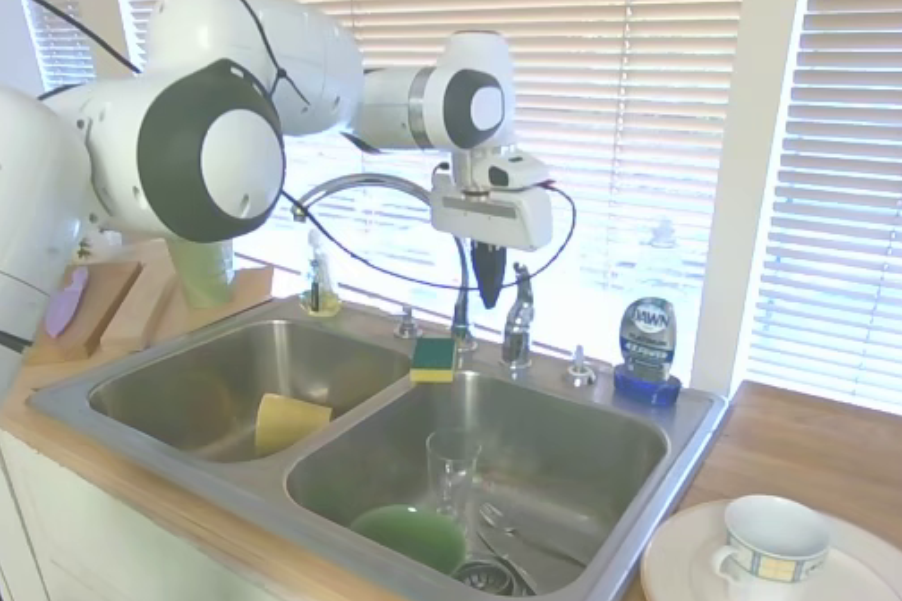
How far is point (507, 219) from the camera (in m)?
0.868
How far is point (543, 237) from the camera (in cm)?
85.6
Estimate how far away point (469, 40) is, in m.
0.797
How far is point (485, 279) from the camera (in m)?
0.948
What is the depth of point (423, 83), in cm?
75.9
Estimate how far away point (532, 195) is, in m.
0.841
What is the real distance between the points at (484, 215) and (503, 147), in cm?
8.8
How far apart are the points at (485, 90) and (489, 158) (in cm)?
9.7
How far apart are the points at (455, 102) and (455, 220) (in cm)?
21.9
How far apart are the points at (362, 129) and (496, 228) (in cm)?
20.5
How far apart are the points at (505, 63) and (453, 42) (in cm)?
6.6
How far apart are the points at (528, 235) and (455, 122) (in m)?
0.166
